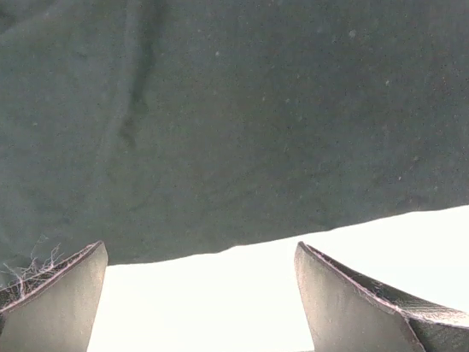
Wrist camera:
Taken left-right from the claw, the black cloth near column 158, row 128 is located 32 millimeters left.
